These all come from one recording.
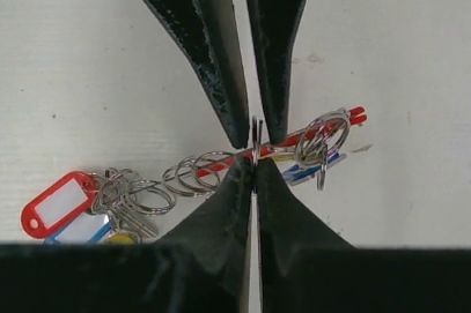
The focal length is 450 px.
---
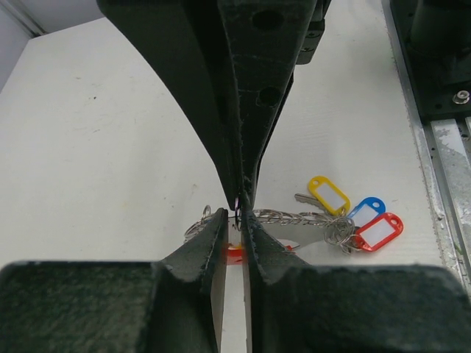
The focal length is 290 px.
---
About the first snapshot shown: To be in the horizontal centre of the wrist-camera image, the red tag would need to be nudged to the right.
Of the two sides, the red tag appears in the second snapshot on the right.
